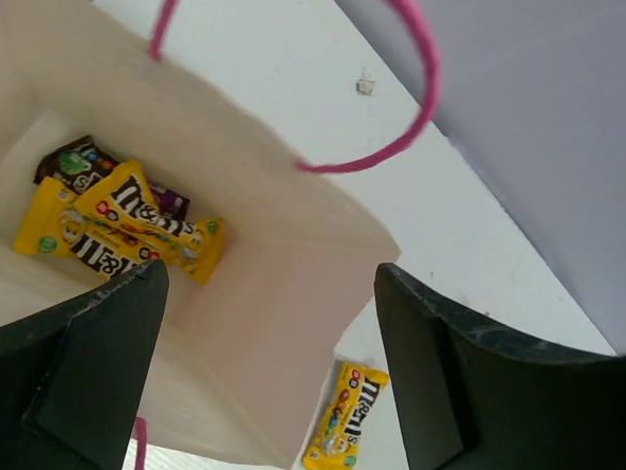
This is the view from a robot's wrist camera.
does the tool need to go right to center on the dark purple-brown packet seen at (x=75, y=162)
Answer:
No
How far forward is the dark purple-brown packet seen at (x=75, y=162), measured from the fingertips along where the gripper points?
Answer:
186mm
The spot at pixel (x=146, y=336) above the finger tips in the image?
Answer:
No
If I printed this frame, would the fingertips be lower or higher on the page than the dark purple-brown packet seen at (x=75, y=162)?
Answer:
Lower
